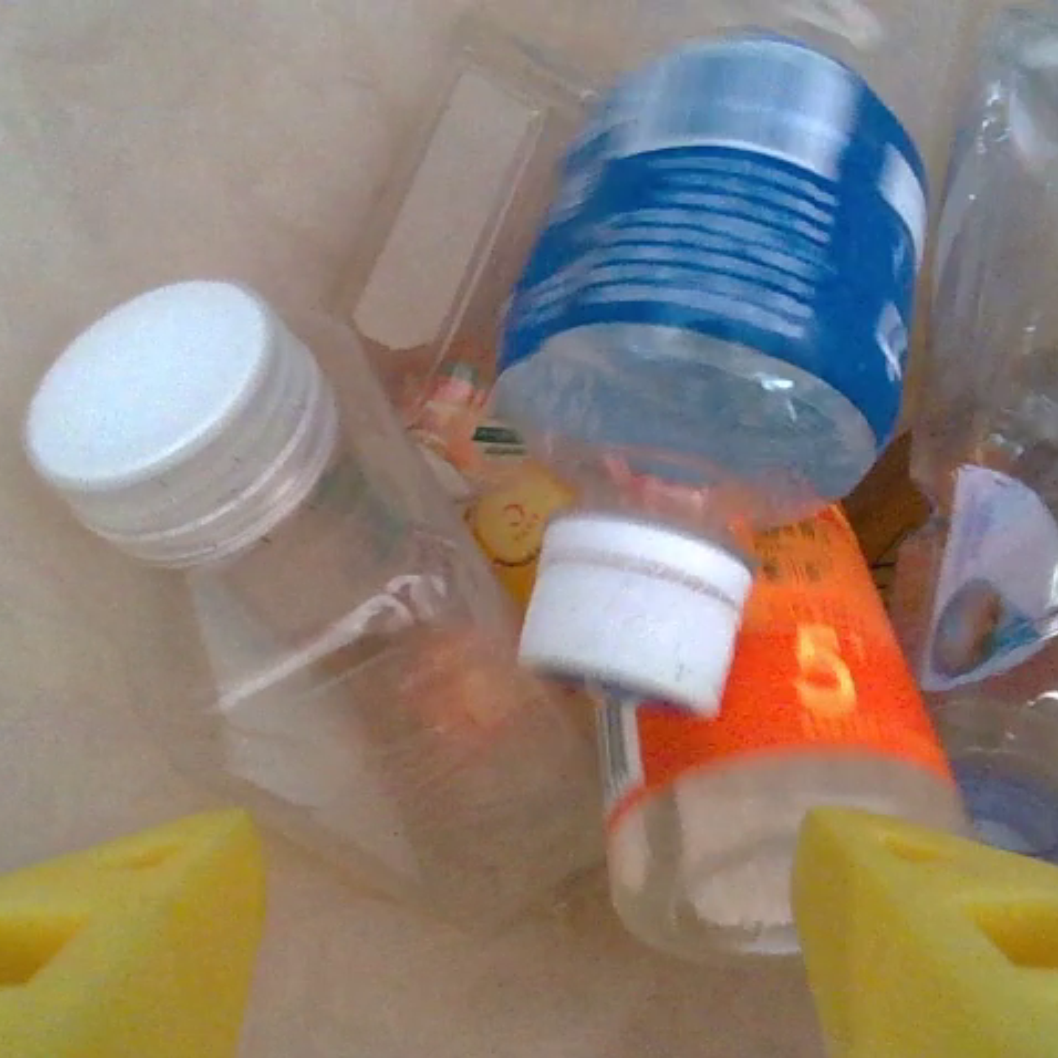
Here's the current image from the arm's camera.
**Question:** If the robot was trying to centre the wide white cap at (237, 532), did its aim overshoot to the left? Format: JSON
**Answer:** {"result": "no"}

**Question:** Is the left half of the image free of the wide white cap at (237, 532)? Format: JSON
**Answer:** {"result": "no"}

**Question:** To lose sight of the orange-labelled bottle at (791, 709) as quickly as possible by panning, which way should the camera go, left or right? Format: JSON
**Answer:** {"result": "left"}

